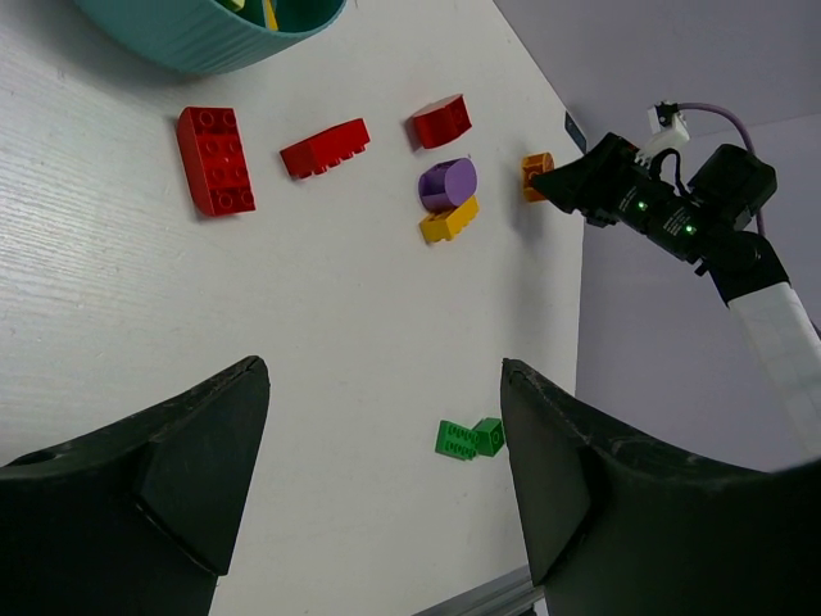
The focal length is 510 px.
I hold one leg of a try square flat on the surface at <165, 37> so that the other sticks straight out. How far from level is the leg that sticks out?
3°
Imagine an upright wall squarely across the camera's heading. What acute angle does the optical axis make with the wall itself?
53°
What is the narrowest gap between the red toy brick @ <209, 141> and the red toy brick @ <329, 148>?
0.05 metres
